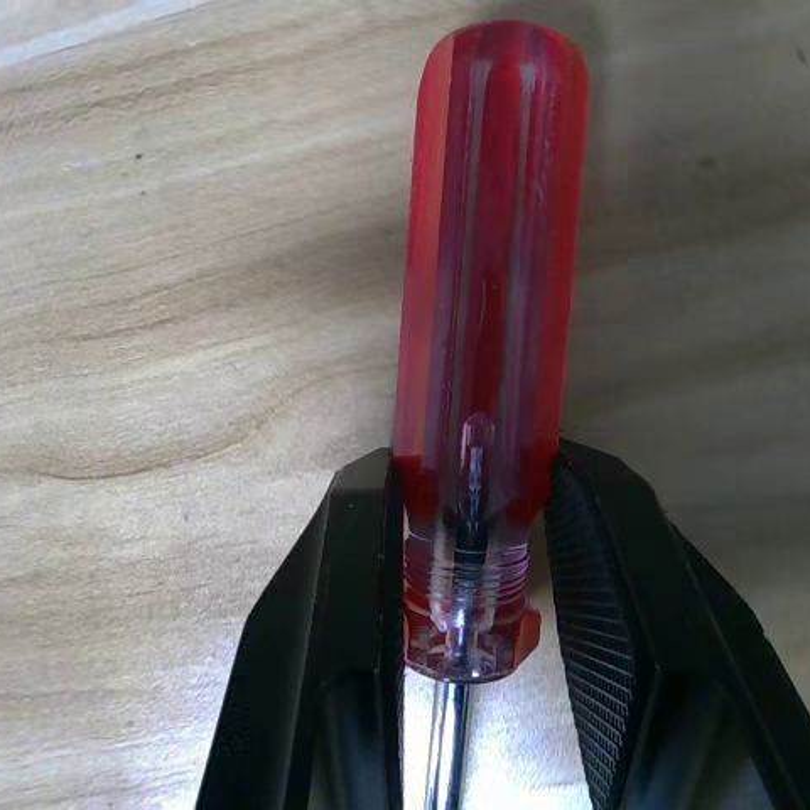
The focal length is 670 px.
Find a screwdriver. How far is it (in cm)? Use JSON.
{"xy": [503, 88], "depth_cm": 8.0}
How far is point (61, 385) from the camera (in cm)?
12.1
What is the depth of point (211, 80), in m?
0.11
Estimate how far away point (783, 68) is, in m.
0.10
